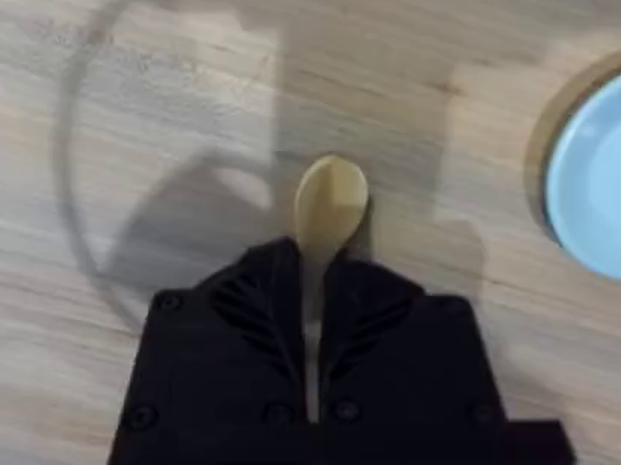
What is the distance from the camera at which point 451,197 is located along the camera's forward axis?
7.98 inches

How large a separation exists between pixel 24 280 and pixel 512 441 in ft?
0.608

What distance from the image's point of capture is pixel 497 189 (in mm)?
202

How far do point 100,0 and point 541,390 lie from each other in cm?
22.7

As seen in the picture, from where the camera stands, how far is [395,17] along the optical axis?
178 mm

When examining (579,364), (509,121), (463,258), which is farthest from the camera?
(579,364)

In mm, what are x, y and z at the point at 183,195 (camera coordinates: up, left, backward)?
(14, 46, -200)

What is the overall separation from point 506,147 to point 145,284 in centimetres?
14.4

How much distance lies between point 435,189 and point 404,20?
6.0cm

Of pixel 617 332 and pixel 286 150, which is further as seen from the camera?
pixel 617 332

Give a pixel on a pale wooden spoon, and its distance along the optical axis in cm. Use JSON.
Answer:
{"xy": [330, 204], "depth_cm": 19.8}

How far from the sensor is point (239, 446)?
3.96 inches

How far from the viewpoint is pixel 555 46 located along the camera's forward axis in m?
0.182

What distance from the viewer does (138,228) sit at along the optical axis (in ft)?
0.674

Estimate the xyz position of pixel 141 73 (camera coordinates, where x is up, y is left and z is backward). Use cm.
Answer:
(5.3, 5.7, -18.3)

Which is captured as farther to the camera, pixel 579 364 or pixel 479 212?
pixel 579 364

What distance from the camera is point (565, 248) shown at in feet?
0.647

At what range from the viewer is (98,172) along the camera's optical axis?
0.197 meters
